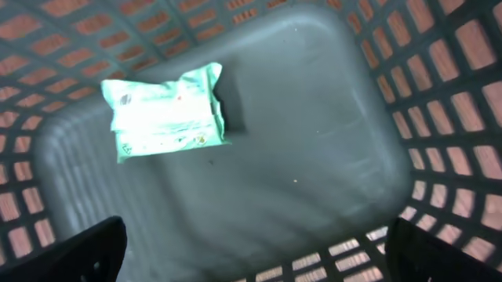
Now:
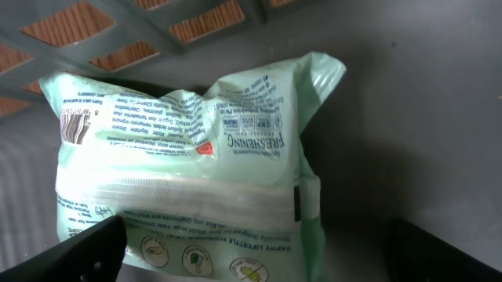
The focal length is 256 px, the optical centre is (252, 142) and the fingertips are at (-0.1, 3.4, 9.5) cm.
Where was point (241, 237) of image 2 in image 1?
[196, 125]
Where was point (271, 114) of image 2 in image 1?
[200, 83]
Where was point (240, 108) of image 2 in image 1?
[190, 82]
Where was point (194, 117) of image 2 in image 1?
[174, 88]
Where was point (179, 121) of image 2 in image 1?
[168, 91]
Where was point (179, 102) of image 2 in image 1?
[167, 85]
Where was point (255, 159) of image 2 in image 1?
[197, 97]
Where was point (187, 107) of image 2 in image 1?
[170, 86]
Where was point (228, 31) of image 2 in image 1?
[183, 51]
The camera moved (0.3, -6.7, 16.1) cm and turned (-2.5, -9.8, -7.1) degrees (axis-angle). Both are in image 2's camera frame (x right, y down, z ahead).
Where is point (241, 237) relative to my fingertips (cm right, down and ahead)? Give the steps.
Match in image 1: (196, 125)
Lens distortion: small
Without the rotation = (196, 125) rotated by (2.5, 9.8, 7.1) degrees = (244, 110)
Parallax in y = 110 − 237 = -127 px
Pixels from centre = 110 − 142 = -32 px
Depth = (focal length × move down − pixels from centre × move ahead) ÷ parallax = (256 × (-6.7) − (-32) × 16.1) ÷ (-127) = (-1715.2 − (-515.2)) ÷ (-127) = -1200 ÷ (-127) = 9.4 cm
Right of the camera = (x − centre x) × depth ÷ focal length = (241 − 252) × 9.4 ÷ 256 = -0.4 cm
Down from the camera = (y − centre y) × depth ÷ focal length = (237 − 142) × 9.4 ÷ 256 = 3.5 cm
Offset = (right, down, depth) − fingertips = (-0.4, 3.5, 9.4) − (-0.1, 3.4, 9.5) = (-0.3, 0.1, -0.1) cm
Between the fingers? yes
